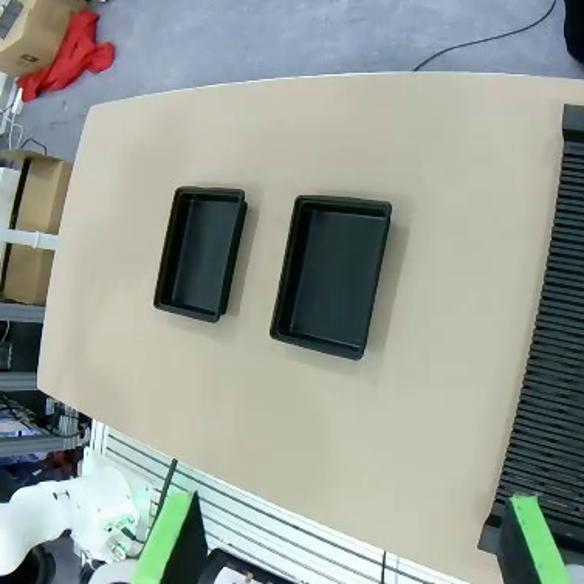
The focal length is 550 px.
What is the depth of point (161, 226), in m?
0.856
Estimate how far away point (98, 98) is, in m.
2.340
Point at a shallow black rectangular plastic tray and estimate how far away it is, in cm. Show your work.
Position in the image: (335, 250)
Edge pixels: (316, 349), (344, 198)
Apparent span = √((344 − 316)² + (349 − 198)²) = 154 px
Physical span ≈ 19.0 cm
Depth = focal length × physical span ÷ apparent span = 550 × 19.0 ÷ 154 = 67.9 cm
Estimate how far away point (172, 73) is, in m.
2.079
